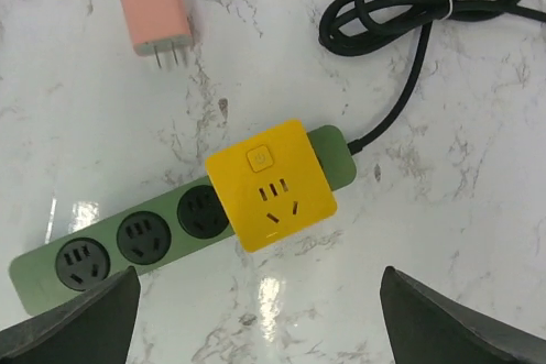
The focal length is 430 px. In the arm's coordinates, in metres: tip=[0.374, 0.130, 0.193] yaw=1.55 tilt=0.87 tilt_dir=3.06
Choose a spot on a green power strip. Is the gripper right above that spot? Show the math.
Green power strip: pixel (37, 284)
Where the gripper would land: (242, 248)
Offset right in the image ≈ -0.139 m
Offset up in the image ≈ -0.022 m
Image right, in the arm's axes = (cos(yaw), sin(yaw)) = (cos(1.55), sin(1.55)) = (0.021, 1.000)
Image up, in the arm's axes = (-sin(yaw), cos(yaw)) = (-1.000, 0.021)
Move = offset right · image right + offset up · image up = -0.139 · (0.021, 1.000) + (-0.022) · (-1.000, 0.021) = (0.019, -0.139) m
New position = tip + move = (0.374, 0.130) + (0.019, -0.139) = (0.393, -0.009) m
Distance to move = √(0.019² + (-0.139)²) = 0.140 m
Lined up (within 0.02 m)? 0.140 ≥ 0.02, so no
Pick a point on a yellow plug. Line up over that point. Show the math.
Yellow plug: pixel (270, 183)
Where the gripper would land: (242, 248)
Offset right in the image ≈ 0.013 m
Offset up in the image ≈ 0.041 m
Image right, in the arm's axes = (cos(yaw), sin(yaw)) = (cos(1.55), sin(1.55)) = (0.021, 1.000)
Image up, in the arm's axes = (-sin(yaw), cos(yaw)) = (-1.000, 0.021)
Move = offset right · image right + offset up · image up = 0.013 · (0.021, 1.000) + 0.041 · (-1.000, 0.021) = (-0.041, 0.014) m
New position = tip + move = (0.374, 0.130) + (-0.041, 0.014) = (0.333, 0.144) m
Distance to move = √((-0.041)² + 0.014²) = 0.043 m
Already lined up (within 0.02 m)? 0.043 ≥ 0.02, so no
